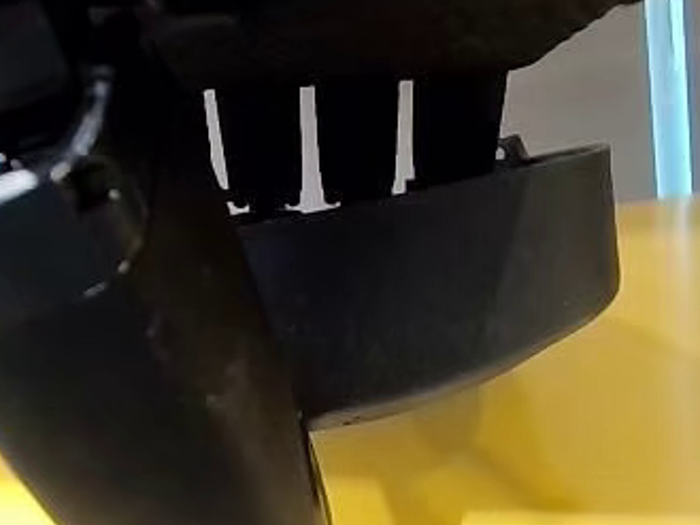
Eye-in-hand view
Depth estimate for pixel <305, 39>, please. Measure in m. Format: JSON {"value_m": 0.066}
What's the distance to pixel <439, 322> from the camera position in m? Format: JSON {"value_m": 0.093}
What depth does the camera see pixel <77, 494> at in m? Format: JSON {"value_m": 0.059}
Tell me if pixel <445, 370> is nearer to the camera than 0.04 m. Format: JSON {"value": false}
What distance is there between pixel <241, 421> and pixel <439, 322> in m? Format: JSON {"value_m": 0.039}
